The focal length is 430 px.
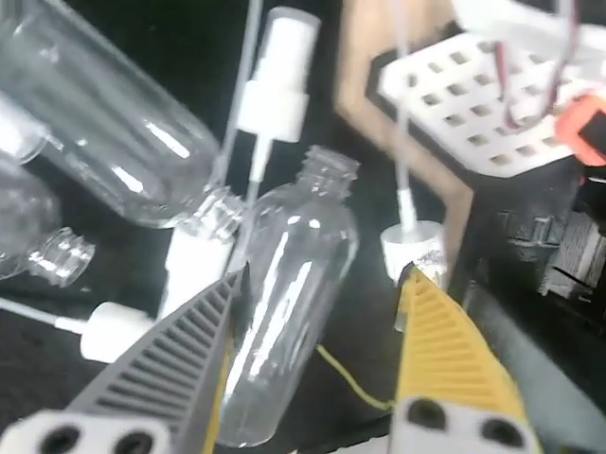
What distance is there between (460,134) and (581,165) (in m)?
0.06

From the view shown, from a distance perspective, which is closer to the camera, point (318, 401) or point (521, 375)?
point (521, 375)

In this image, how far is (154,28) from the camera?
168 mm

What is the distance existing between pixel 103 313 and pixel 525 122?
177 millimetres

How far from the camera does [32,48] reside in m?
0.16

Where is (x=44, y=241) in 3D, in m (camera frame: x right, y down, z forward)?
(-0.099, 0.008, 0.174)

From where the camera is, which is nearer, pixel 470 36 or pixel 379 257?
pixel 470 36

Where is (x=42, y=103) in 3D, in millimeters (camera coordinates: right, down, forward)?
(-94, -44, 163)

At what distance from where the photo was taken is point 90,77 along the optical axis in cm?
16.2

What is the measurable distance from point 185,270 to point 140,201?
3.2 cm

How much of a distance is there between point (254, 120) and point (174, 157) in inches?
1.34

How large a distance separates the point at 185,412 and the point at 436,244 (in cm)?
12.0

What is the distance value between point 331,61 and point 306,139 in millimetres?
31

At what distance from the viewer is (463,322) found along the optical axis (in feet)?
0.35

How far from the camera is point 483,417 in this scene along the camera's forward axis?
76 millimetres

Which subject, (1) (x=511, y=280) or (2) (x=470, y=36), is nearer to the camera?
(2) (x=470, y=36)

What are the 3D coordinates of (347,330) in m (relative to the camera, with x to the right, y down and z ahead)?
(0.025, 0.049, 0.195)

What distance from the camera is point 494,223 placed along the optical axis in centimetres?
18.0

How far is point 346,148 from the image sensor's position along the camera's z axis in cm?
17.6

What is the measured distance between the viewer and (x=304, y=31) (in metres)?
0.15

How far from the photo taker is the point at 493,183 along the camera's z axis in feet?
0.58
